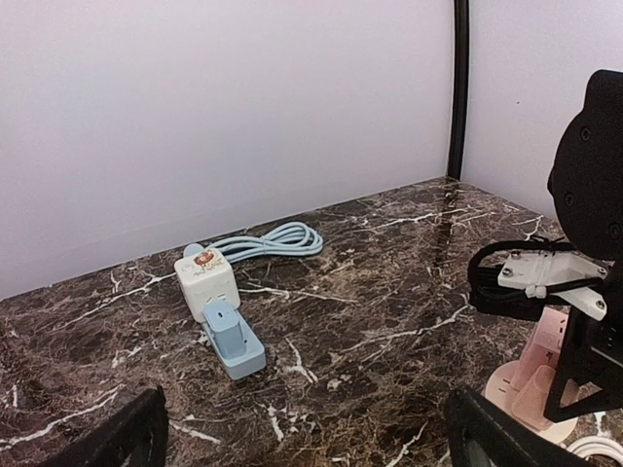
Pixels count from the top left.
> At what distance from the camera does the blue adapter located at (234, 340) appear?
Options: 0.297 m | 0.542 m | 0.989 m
0.297 m
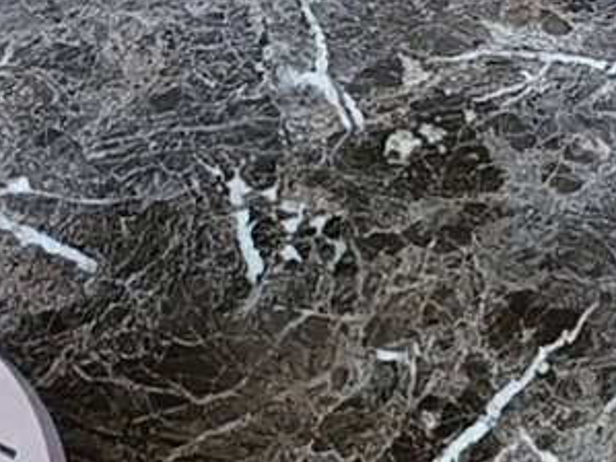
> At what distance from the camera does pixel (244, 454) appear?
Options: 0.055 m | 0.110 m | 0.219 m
0.219 m
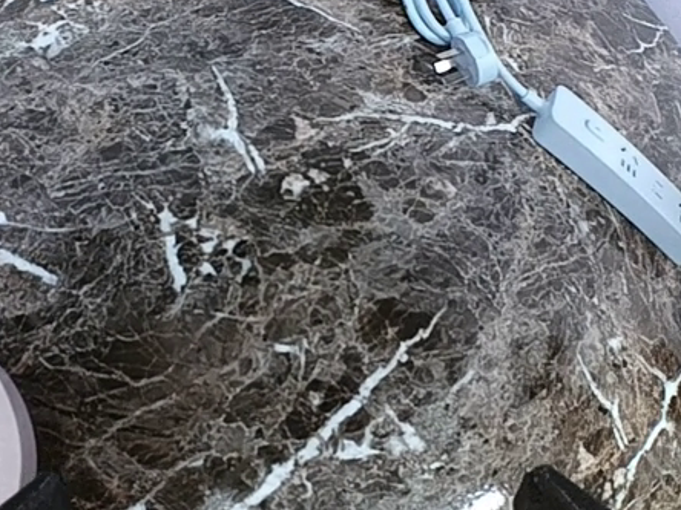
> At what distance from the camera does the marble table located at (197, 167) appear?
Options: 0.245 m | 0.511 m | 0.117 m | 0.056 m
0.245 m
